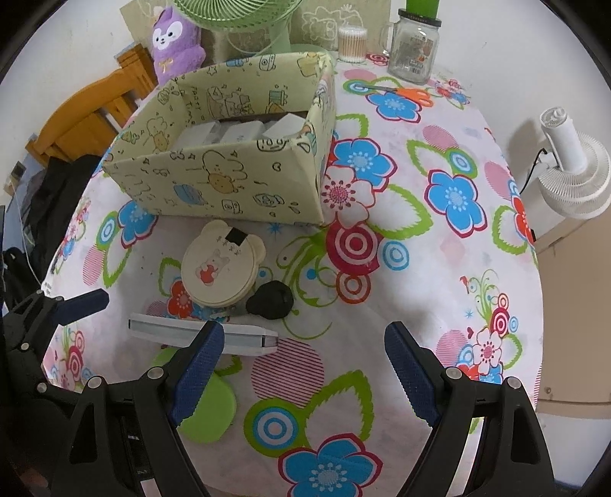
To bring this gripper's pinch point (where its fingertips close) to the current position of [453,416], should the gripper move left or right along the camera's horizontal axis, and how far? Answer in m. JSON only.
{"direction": "right", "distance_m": 0.043}

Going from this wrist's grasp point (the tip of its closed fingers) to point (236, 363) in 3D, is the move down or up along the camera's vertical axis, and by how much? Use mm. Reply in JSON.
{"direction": "down", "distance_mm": 47}

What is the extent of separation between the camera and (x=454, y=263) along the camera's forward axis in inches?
7.32

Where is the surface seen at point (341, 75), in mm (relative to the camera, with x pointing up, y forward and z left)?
(314, 302, -63)

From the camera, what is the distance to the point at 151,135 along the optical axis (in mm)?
188

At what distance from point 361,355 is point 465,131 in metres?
0.333

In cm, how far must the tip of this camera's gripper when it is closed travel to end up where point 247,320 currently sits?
7.5

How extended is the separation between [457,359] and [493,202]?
18.5 cm

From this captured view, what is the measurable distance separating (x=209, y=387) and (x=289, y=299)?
10.2 centimetres

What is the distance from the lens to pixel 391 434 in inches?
5.69

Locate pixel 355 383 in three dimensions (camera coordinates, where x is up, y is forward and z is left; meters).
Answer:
(-0.095, 0.163, -0.040)

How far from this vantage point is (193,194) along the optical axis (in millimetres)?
172

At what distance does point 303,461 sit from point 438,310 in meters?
0.171

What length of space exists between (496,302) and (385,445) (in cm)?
16.7

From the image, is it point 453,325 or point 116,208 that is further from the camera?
point 116,208

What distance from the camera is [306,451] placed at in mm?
146

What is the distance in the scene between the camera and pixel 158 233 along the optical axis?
224 mm

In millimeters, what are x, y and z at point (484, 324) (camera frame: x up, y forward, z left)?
(-57, 164, -167)

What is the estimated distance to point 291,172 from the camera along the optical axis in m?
0.134

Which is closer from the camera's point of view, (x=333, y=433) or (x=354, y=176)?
(x=333, y=433)

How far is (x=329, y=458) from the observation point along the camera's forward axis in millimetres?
142

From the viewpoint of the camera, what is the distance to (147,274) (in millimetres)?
209

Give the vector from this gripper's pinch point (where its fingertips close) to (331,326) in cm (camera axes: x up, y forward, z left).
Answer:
(-1.4, 5.0, -2.1)

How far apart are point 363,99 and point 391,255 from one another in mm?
241

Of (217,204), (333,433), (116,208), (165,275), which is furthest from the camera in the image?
(116,208)

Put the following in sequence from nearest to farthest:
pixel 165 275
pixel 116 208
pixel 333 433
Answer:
pixel 333 433, pixel 165 275, pixel 116 208

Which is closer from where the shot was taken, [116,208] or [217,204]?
[217,204]
